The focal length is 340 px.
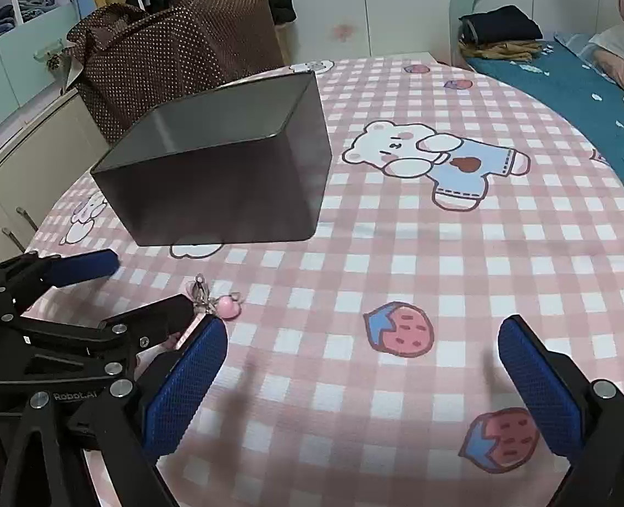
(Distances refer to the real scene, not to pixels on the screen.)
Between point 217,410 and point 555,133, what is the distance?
299 millimetres

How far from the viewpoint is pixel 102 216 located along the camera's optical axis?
277 mm

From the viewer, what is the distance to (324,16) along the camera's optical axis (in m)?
1.212

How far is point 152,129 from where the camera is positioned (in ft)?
0.666

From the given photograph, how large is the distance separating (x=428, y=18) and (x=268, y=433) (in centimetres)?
158.2

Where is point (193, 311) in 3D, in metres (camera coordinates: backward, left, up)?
(-0.168, 0.062, -0.030)

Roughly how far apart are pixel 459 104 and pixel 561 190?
0.460ft

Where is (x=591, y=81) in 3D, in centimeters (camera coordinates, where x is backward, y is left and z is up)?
(-79.0, -99.5, 61.3)

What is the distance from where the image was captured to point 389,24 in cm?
120.4

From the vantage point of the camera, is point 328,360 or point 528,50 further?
point 528,50

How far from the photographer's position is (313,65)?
418 mm

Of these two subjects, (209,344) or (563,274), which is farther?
(563,274)

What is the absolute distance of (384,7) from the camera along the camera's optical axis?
1.150 meters

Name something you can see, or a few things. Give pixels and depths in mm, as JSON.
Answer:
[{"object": "brown dotted bag", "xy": [168, 48], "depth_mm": 680}]

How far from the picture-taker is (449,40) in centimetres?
121.4

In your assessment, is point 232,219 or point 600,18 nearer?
point 232,219

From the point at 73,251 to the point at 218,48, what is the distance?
699 mm

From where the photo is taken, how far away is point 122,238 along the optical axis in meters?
0.246
